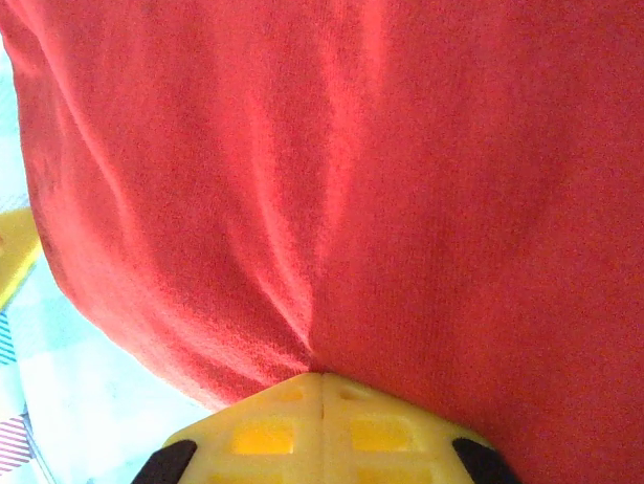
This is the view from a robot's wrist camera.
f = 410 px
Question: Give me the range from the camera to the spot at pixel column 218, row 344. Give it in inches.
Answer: Roughly 4.4 inches.

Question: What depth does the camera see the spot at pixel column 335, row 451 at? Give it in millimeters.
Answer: Roughly 61 millimeters.

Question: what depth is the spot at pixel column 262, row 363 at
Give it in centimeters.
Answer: Roughly 10.4 centimeters.

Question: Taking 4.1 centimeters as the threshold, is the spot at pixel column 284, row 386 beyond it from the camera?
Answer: Yes.

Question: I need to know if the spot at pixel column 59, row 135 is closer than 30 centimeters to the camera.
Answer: Yes.

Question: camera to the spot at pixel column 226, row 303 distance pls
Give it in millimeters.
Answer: Roughly 107 millimeters.

